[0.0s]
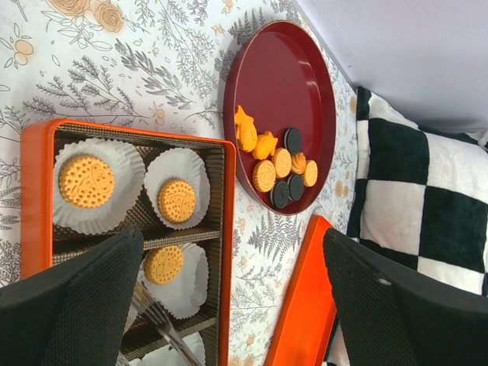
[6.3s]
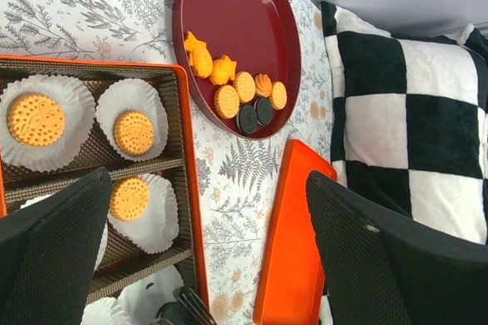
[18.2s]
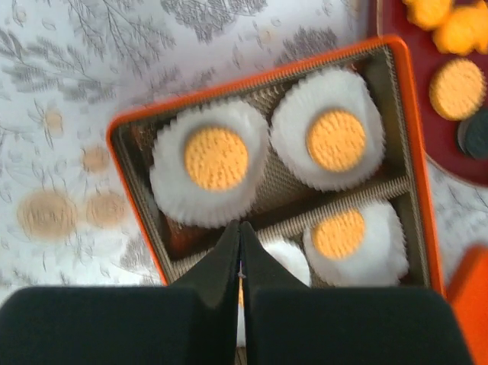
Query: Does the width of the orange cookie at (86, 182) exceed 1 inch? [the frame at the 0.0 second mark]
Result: Yes.
